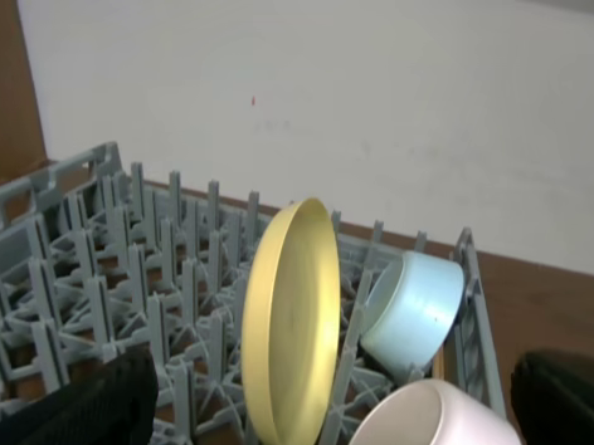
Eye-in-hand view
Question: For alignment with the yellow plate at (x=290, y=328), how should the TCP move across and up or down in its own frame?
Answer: Left 3.6 centimetres, then down 14.3 centimetres.

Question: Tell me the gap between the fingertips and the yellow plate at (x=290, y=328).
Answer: 23.6 centimetres.

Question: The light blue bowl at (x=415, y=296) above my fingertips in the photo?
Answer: Yes.

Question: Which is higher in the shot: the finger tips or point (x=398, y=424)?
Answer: The finger tips.

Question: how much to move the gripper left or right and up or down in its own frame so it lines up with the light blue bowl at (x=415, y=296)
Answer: Right 6.5 centimetres, then down 12.6 centimetres.

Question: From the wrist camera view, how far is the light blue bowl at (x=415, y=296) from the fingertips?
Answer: 25.0 centimetres.

